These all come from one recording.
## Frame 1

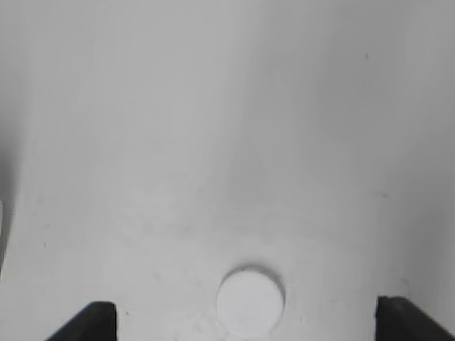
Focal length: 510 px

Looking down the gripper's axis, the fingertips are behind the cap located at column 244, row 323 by 147 millimeters.
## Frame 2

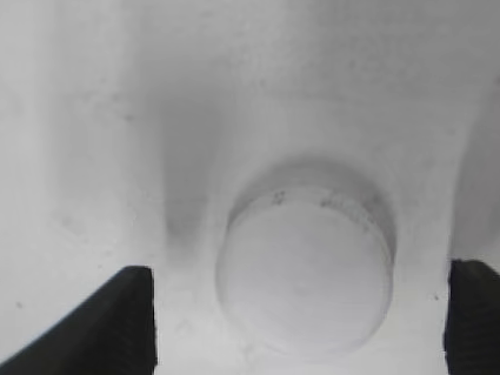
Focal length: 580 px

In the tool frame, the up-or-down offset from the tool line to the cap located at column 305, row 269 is 4 millimeters up.
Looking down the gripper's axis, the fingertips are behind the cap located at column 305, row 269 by 8 millimeters.
